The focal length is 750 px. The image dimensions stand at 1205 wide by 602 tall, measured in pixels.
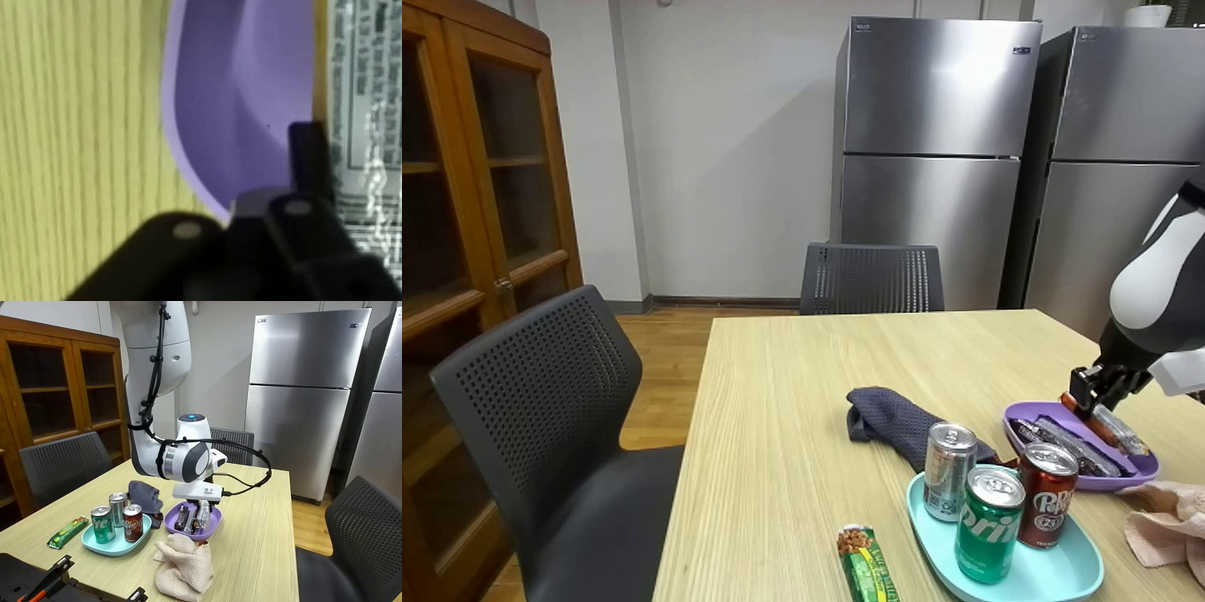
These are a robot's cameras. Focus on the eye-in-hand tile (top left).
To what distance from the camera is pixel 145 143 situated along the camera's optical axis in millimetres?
247

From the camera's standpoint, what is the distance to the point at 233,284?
120 millimetres

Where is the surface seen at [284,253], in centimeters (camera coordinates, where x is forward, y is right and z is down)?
(11.2, 1.2, 1.5)

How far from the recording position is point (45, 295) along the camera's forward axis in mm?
307

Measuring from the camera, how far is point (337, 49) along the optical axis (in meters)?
0.14

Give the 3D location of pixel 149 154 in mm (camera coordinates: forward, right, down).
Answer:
(250, -16, 1)

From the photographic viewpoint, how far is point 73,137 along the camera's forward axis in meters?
0.25

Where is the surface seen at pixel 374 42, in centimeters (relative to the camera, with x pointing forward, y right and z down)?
(13.9, 3.3, -2.0)

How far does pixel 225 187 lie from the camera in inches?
8.70

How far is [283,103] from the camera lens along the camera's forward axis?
0.740 ft

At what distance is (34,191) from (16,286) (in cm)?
5.6

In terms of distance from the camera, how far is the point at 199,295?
117mm

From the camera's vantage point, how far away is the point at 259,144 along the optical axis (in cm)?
23.2
